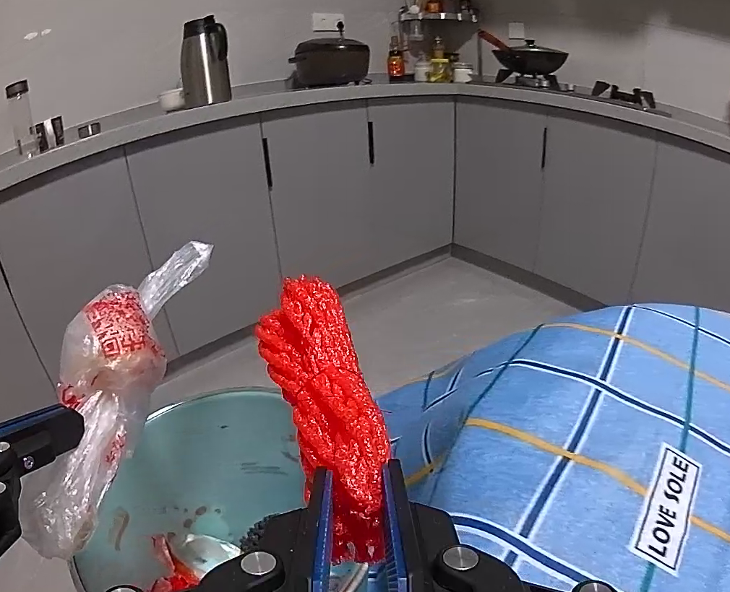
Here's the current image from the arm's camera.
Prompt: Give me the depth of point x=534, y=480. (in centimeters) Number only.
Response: 23.1

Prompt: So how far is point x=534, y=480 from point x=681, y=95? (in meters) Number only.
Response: 1.920

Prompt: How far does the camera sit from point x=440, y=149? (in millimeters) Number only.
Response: 1718

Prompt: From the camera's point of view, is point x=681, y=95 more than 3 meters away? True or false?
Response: False.

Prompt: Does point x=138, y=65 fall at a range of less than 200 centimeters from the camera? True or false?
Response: True.

